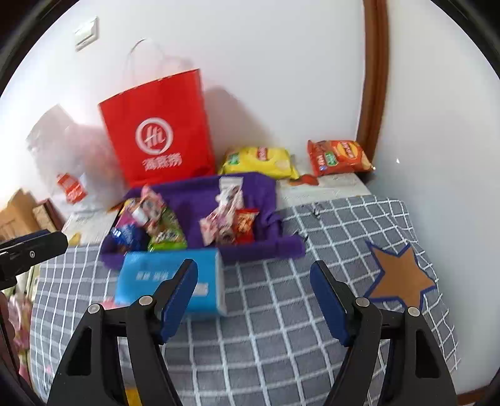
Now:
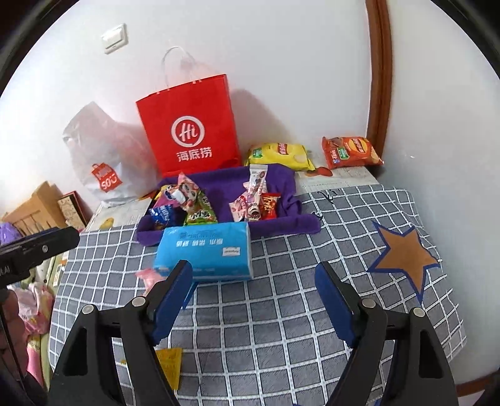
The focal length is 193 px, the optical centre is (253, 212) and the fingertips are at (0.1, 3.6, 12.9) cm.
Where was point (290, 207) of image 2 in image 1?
[269, 227]
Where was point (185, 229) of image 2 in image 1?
[148, 256]
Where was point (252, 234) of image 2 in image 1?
[224, 261]
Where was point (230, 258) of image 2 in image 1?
[195, 298]
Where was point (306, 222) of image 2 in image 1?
[288, 246]
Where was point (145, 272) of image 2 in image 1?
[110, 301]
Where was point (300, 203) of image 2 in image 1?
[281, 222]
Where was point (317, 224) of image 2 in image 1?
[301, 247]
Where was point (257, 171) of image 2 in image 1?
[229, 186]
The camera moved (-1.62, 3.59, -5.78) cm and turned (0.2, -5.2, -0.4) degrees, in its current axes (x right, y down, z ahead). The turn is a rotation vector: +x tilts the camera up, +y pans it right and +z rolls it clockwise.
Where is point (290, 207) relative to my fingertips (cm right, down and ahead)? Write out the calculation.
Same point in image 1: (269, 227)
Lens distortion: small
Corrected for the turn = (269, 227) rotated by (-0.2, 5.2, 0.4) degrees = (287, 228)
Parallax in y = 228 - 207 = 21 px
Pixels from centre = 228 - 212 = 16 px
Depth = (focal length * move down - pixels from centre * move ahead) / parallax = (193 * 3.59 - 16 * (-5.78)) / 21 = (692.87 - (-92.48)) / 21 = 785.35 / 21 = 37.4 cm
Right of the camera = (x - centre x) * depth / focal length = (290 - 253) * 37.4 / 193 = 7.2 cm
Down from the camera = (y - centre y) * depth / focal length = (207 - 212) * 37.4 / 193 = -1.0 cm
From the fingertips = (right, down, depth) - fingertips = (7.2, -1.0, 37.4) - (0.1, 3.6, 12.9) = (7.1, -4.6, 24.5) cm
Between the fingers? no
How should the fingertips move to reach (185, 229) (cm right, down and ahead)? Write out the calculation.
Same point in image 1: (148, 256)
Lens distortion: too large to triangulate
Depth ~ 31.3 cm
Right of the camera ~ -11.6 cm
Down from the camera ~ 2.8 cm
From the fingertips = (right, down, depth) - fingertips = (-11.6, 2.8, 31.3) - (0.1, 3.6, 12.9) = (-11.7, -0.8, 18.4) cm
Between the fingers? no
